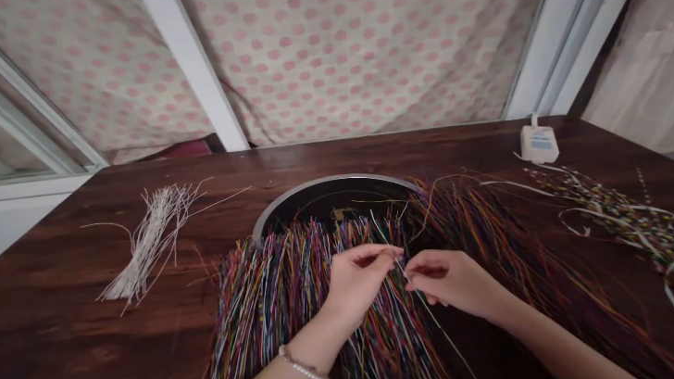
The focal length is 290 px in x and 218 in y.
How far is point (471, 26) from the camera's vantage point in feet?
1.968

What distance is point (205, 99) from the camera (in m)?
0.622

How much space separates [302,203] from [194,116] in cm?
43.7

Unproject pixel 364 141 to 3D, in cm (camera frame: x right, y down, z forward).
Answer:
(6.9, -16.0, 72.4)

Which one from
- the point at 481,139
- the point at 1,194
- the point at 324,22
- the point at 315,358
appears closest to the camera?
the point at 315,358

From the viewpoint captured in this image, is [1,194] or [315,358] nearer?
[315,358]

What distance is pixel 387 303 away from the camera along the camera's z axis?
0.364m

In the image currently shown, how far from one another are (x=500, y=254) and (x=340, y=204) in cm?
25.2

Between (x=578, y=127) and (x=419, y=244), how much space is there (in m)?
0.609

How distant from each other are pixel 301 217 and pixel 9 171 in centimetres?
98.6

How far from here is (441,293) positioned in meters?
0.323

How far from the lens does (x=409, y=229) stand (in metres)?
0.462

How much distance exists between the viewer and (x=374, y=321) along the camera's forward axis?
350mm

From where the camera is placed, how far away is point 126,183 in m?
0.652

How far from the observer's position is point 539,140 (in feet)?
1.913

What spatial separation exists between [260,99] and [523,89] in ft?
2.175

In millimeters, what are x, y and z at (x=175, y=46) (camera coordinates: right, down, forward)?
(-315, -368, 519)

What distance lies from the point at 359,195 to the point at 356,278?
0.804 ft

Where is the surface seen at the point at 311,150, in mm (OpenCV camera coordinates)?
(-67, -133, 737)

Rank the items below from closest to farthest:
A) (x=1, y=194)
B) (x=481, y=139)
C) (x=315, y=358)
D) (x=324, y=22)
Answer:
(x=315, y=358) → (x=324, y=22) → (x=481, y=139) → (x=1, y=194)

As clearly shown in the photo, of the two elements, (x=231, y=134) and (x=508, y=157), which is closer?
(x=508, y=157)

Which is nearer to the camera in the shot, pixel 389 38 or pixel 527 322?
pixel 527 322

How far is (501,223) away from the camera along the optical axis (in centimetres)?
44.6
